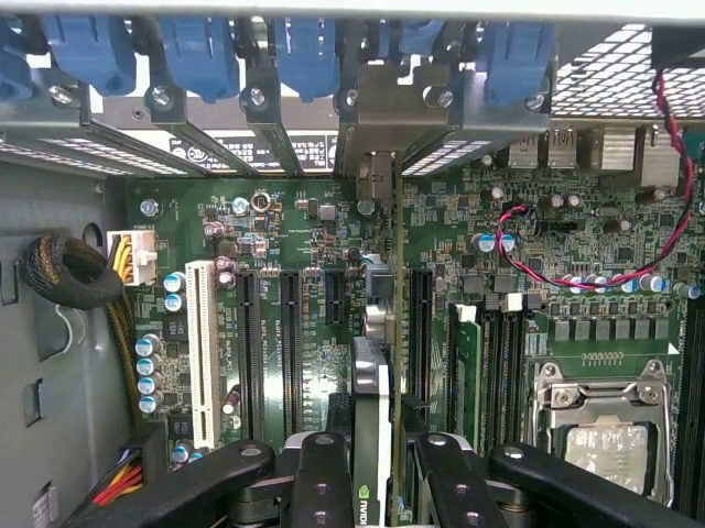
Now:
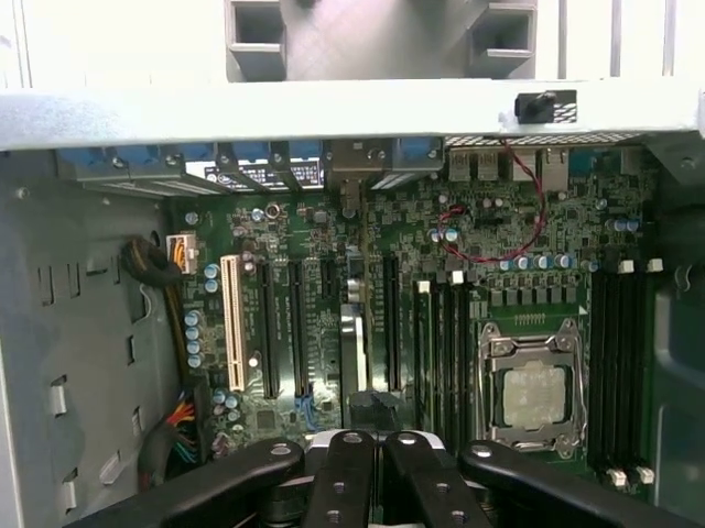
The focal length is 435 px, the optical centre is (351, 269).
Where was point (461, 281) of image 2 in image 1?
[519, 307]
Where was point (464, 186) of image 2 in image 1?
[524, 177]
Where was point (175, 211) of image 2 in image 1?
[129, 197]
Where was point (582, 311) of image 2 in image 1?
[672, 351]
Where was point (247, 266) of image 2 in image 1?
[222, 277]
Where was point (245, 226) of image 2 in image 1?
[222, 221]
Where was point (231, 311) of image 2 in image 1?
[199, 338]
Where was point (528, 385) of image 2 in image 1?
[598, 448]
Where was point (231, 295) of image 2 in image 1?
[200, 316]
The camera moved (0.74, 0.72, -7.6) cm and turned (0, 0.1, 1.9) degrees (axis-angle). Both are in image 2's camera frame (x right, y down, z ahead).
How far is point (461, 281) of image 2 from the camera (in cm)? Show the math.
Match in image 1: (519, 307)
Lens distortion: small
With the camera's turn undone = (519, 307) rotated by (0, -0.1, -1.9) degrees = (519, 301)
Shift in x = 519 − 461 = 58 px
Pixels from centre = 519 − 351 = 168 px
Depth = (focal length × move right − pixels from centre × move ahead) ÷ shift = (435 × 0.74 − 168 × (-7.6)) ÷ 58 = (321.9 − (-1276.8)) ÷ 58 = 1598.7 ÷ 58 = 27.6 cm
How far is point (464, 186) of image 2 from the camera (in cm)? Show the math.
Match in image 1: (524, 177)
Lens distortion: small
With the camera's turn undone = (524, 177) rotated by (0, -0.1, -1.9) degrees = (520, 171)
Shift in x = 520 − 464 = 56 px
Pixels from centre = 520 − 351 = 169 px
Depth = (focal length × move right − pixels from centre × move ahead) ÷ shift = (435 × 0.74 − 169 × (-7.6)) ÷ 56 = (321.9 − (-1284.4)) ÷ 56 = 1606.3 ÷ 56 = 28.7 cm
